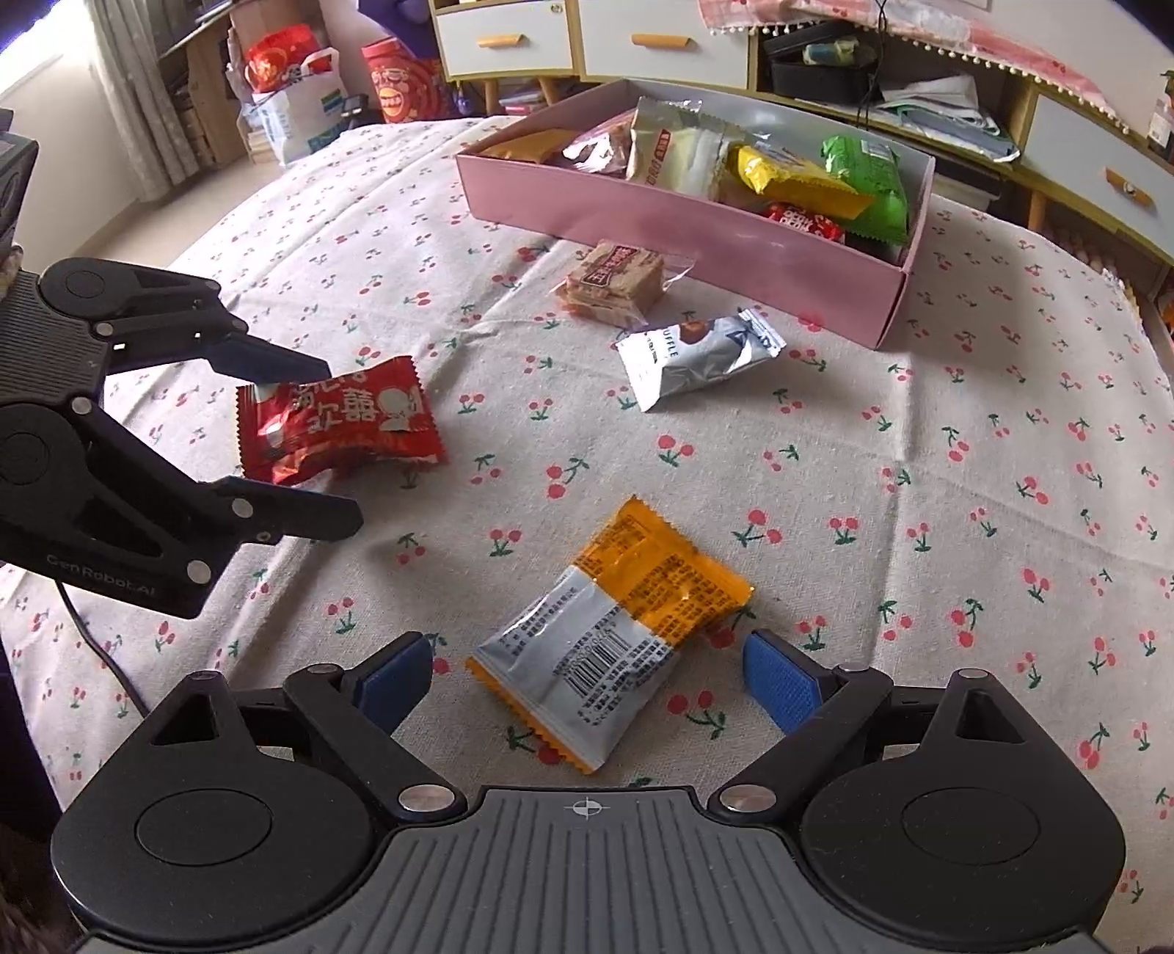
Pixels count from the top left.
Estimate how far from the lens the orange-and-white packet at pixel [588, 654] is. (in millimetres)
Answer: 147 mm
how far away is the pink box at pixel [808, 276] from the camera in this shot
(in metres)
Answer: 0.214 m
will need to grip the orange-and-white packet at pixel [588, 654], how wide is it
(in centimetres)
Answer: 4.2 cm
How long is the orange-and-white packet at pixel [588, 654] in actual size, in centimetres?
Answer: 7.2 cm
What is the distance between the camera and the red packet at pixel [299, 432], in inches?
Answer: 7.0 in
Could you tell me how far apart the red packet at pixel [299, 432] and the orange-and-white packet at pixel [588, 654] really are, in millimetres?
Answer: 128 mm
